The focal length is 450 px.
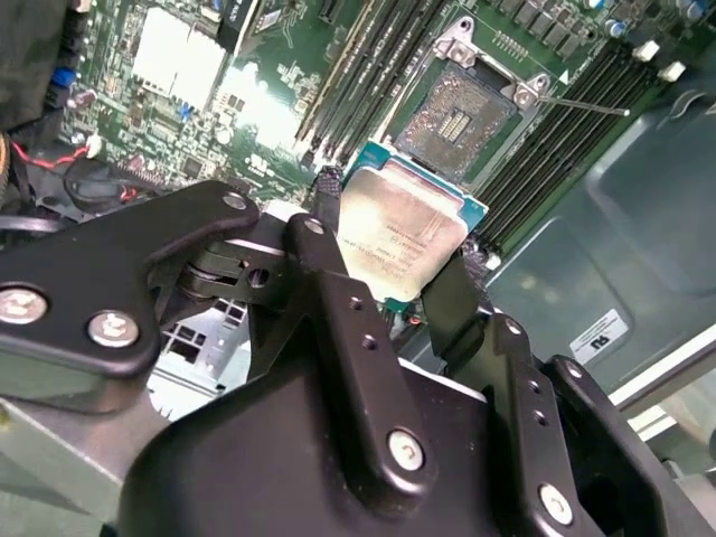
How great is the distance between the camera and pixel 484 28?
0.241 meters

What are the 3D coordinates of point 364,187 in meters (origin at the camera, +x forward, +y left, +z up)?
(0.135, -0.002, 0.024)

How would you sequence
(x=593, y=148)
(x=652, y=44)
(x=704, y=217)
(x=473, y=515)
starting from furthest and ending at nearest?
1. (x=593, y=148)
2. (x=652, y=44)
3. (x=704, y=217)
4. (x=473, y=515)

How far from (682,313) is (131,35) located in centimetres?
31.4

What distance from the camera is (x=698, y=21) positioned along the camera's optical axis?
23.5cm

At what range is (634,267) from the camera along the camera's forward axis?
0.219 metres

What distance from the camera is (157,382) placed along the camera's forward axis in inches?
11.76

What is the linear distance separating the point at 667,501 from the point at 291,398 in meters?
0.072

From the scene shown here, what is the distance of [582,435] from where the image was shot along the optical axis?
98 millimetres

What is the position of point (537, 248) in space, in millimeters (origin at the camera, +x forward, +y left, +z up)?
(298, -122, 12)

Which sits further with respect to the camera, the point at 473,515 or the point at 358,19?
the point at 358,19

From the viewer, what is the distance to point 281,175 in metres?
0.297

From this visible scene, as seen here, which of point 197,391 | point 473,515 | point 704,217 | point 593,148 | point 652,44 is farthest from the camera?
point 197,391

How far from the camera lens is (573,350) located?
0.750 ft

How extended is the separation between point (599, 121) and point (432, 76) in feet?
0.343

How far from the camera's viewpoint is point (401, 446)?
0.062m

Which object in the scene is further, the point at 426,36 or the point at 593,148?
the point at 593,148

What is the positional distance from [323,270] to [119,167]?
261 millimetres

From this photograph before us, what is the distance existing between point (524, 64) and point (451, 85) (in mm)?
42

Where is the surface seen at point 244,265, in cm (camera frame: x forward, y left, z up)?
(10.1, 2.5, 0.0)

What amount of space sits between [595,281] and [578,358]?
4.5 cm

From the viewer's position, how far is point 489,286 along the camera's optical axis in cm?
32.9

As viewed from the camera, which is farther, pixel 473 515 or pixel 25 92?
pixel 25 92
